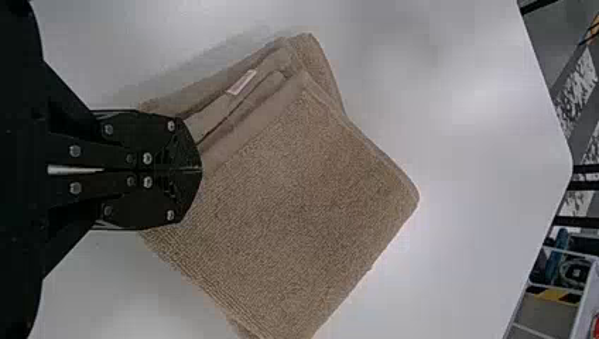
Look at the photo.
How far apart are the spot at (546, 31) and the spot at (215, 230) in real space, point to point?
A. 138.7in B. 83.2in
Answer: A.
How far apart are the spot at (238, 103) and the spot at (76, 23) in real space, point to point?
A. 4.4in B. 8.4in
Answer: A.
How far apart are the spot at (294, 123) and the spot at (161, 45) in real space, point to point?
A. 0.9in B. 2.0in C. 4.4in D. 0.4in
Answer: C.
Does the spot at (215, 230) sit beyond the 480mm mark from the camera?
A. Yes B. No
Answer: B.
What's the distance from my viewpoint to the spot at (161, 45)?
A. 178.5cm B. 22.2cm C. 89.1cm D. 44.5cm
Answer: B.
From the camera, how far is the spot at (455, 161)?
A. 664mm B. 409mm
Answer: B.
